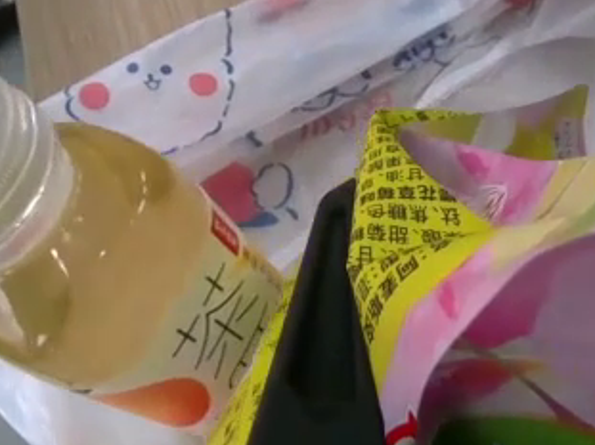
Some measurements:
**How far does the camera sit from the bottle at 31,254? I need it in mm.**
approx. 130 mm

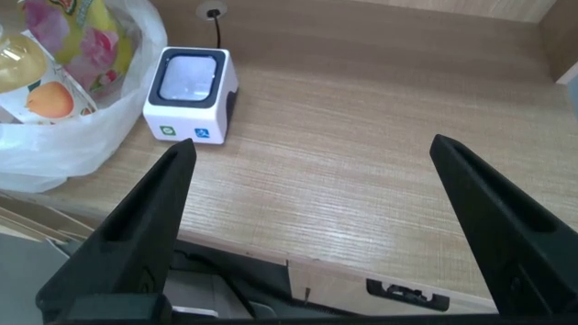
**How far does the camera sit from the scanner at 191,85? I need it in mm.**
approx. 387 mm

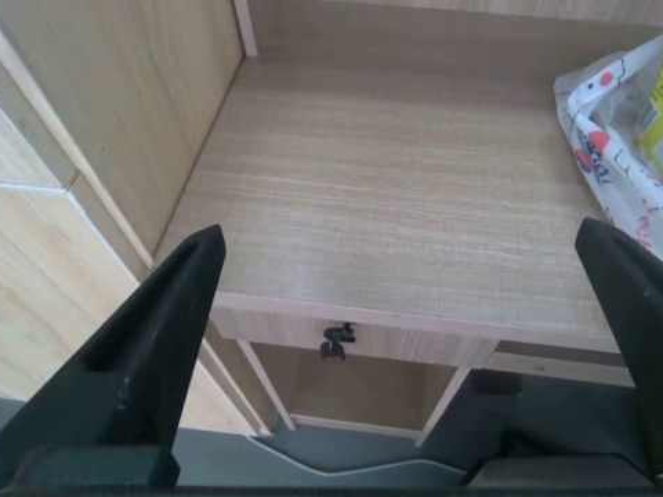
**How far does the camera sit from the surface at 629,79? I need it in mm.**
approx. 486 mm

